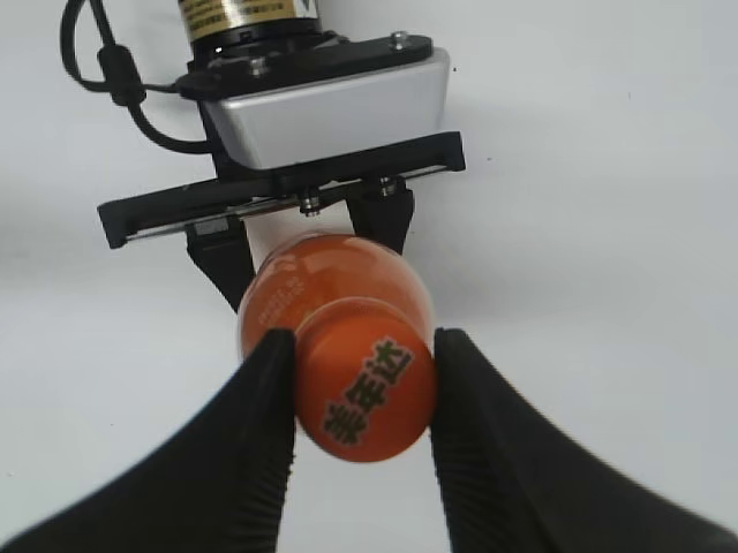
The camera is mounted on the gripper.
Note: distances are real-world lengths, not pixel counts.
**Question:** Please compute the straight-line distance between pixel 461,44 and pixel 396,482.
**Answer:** Approximately 27.8 cm.

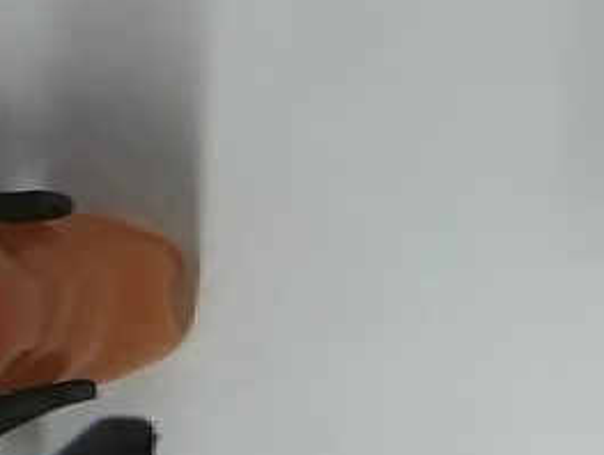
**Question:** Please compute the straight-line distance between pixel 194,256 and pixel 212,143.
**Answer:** Approximately 4.2 cm.

